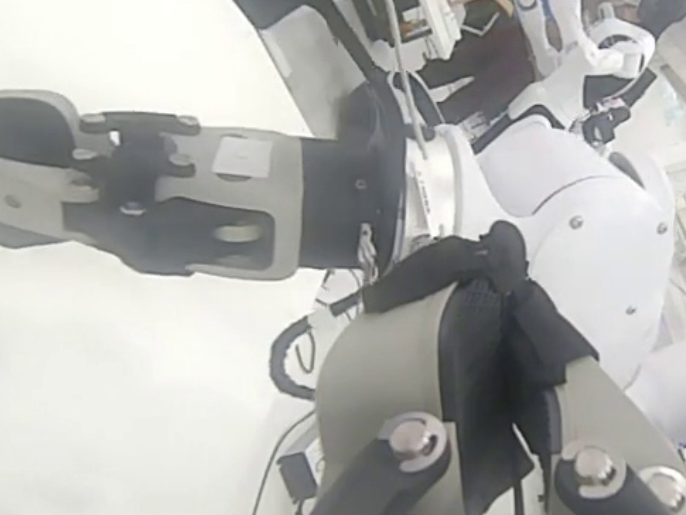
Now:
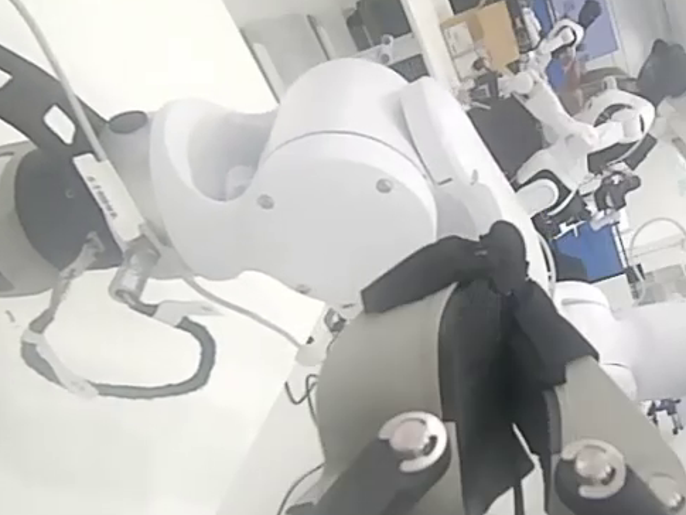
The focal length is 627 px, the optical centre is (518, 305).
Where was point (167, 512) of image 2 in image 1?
out of view
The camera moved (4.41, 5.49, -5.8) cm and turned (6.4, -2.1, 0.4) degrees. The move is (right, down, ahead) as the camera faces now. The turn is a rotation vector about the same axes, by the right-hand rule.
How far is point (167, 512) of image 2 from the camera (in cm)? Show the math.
Match in image 1: out of view, so can't triangulate
Depth by eye ≈ 46.3 cm
